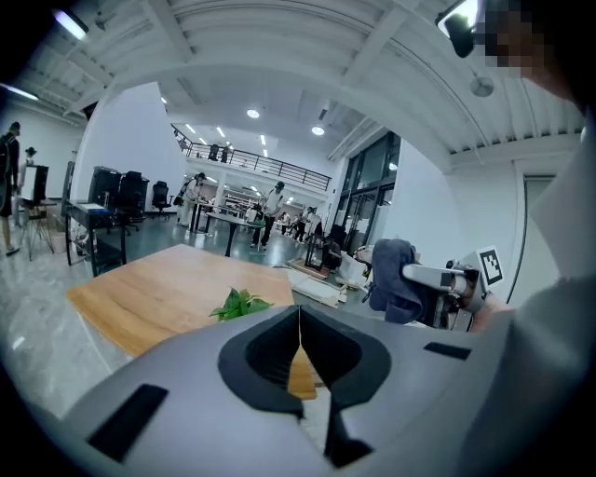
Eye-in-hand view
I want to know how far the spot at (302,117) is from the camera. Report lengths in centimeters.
The camera is 490.9 centimeters from the spot at (302,117).

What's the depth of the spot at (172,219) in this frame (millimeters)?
The spot at (172,219) sits about 3732 millimeters away.

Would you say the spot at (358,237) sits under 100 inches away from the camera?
nope

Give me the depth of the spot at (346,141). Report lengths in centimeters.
Roughly 489.4 centimeters from the viewpoint.

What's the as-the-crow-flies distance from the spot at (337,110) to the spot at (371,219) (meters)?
Best guess: 4.217 meters.

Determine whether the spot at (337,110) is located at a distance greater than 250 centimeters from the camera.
yep

